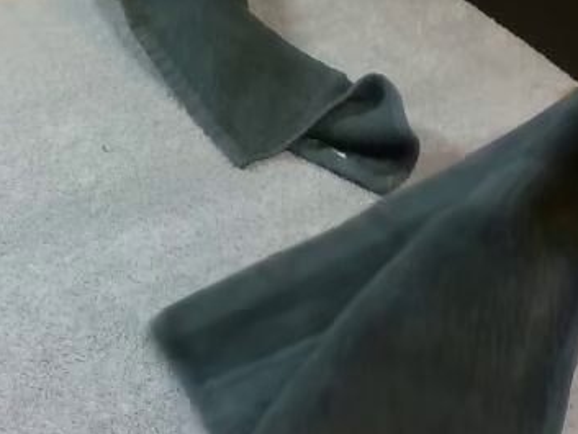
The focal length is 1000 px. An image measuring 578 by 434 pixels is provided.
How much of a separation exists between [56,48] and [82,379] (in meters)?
0.258

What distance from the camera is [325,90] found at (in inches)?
24.29

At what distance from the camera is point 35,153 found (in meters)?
0.517

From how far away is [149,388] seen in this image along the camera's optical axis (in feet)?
1.370

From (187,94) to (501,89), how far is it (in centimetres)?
23.4

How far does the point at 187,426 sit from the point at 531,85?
412 millimetres

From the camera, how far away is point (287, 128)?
0.580 meters

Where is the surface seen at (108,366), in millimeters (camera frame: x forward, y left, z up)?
(424, 77, -64)

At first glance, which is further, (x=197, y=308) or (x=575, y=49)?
(x=575, y=49)

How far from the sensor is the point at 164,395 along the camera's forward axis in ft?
1.366

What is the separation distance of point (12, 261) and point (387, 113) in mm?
267

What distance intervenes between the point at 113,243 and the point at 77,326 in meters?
0.064

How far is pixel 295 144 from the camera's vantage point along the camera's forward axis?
592 millimetres

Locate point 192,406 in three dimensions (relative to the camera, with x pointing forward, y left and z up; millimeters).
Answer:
(414, 40, -79)

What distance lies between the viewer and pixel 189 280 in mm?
482

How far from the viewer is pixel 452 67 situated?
701 millimetres

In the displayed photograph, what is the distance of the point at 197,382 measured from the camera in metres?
0.426

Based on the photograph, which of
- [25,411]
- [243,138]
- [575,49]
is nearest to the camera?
[25,411]

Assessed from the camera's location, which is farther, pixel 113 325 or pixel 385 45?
pixel 385 45

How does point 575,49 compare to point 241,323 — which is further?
point 575,49

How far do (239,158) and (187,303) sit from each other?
12.9 cm

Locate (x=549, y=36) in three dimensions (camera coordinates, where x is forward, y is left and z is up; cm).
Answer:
(78.9, -20.3, 14.1)

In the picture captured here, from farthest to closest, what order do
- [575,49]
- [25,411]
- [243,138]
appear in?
1. [575,49]
2. [243,138]
3. [25,411]
